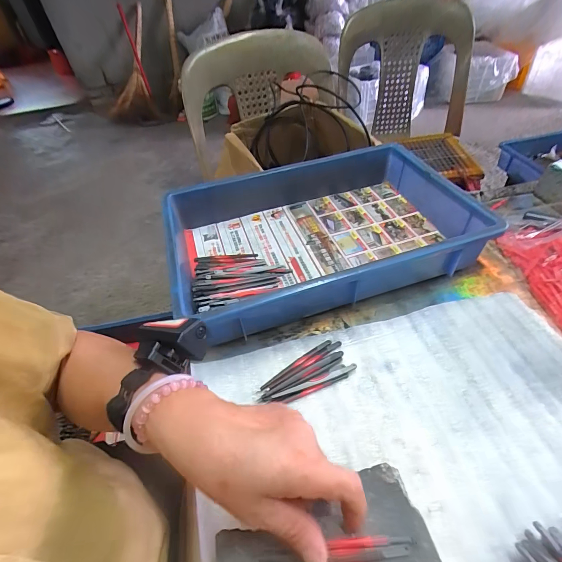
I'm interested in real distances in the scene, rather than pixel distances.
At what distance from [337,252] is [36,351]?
15.70 inches

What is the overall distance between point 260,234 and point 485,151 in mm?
1856

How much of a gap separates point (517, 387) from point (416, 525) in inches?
8.13

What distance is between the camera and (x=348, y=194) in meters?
0.64

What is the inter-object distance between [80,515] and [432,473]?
0.29 meters

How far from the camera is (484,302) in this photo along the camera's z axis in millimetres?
442

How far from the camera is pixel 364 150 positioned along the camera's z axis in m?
0.62

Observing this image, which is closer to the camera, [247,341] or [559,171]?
[247,341]

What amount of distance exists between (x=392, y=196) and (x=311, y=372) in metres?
0.40

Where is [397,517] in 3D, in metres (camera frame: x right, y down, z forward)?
(0.085, 0.173, 0.243)

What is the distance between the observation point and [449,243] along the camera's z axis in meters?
0.41

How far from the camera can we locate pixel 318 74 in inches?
33.35

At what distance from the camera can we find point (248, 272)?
485mm

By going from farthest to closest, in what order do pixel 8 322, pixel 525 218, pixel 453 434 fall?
pixel 525 218 → pixel 453 434 → pixel 8 322

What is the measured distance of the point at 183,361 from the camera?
28.4cm

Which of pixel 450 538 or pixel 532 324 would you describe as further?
pixel 532 324

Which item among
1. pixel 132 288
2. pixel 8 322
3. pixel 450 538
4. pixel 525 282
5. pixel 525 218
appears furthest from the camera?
pixel 132 288

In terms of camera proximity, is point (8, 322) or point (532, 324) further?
point (532, 324)

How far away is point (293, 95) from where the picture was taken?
91.6 cm

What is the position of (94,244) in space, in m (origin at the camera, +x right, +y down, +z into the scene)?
(-0.876, -0.173, 1.558)

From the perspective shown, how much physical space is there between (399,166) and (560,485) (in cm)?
50.2

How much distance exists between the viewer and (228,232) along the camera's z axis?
59.2 cm

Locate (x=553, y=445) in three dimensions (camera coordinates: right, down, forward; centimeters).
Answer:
(26.1, 15.7, 31.8)
